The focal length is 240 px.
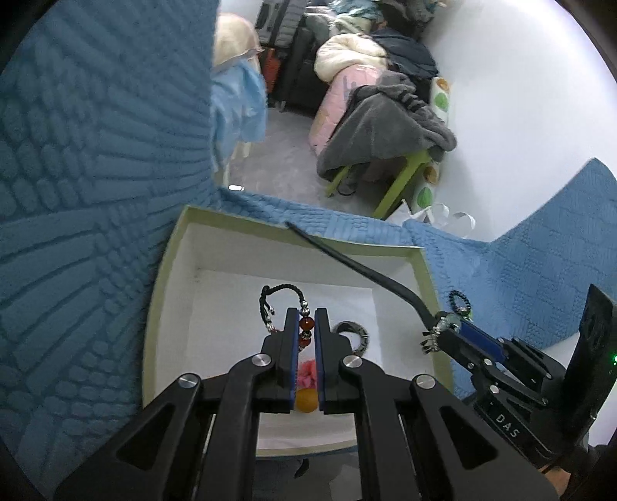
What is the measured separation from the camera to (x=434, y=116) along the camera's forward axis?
692 mm

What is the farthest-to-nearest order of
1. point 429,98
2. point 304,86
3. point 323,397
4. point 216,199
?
point 304,86, point 429,98, point 216,199, point 323,397

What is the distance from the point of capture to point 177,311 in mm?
178

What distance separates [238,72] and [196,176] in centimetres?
32.9

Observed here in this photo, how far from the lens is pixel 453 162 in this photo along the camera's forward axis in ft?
2.71

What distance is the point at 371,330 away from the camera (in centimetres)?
29.1

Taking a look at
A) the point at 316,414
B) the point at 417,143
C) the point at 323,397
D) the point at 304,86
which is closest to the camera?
the point at 323,397

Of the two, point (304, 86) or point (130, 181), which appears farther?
point (304, 86)

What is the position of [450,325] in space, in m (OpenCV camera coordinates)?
(0.121, 0.059, 0.164)

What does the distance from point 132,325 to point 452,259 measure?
54.2cm

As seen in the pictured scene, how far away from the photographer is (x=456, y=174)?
0.81m

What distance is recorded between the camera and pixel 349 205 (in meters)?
1.06

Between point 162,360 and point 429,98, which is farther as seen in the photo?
point 429,98

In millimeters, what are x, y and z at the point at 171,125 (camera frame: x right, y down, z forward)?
(-100, -96, 138)

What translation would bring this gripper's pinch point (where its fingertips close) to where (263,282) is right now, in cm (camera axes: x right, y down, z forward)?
(-5.0, -0.1, 15.0)

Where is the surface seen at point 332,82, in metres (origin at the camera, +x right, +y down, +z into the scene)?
(0.141, -0.883, 0.981)

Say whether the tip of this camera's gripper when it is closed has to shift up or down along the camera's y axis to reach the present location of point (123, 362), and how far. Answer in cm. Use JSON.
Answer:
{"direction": "down", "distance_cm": 2.7}

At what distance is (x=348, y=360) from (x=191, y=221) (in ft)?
0.55

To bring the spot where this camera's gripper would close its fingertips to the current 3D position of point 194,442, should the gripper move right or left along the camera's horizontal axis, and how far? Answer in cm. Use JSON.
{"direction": "left", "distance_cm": 3.2}

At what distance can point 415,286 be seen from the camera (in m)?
0.24

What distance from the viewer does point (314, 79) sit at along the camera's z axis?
115.3 cm

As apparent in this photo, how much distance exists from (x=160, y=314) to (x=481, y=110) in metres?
1.15

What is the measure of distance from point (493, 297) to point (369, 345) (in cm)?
43.1

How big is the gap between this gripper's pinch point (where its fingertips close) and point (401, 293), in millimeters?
89

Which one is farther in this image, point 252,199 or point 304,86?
point 304,86

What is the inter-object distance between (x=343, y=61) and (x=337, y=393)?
1254mm

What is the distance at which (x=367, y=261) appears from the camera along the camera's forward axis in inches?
9.66
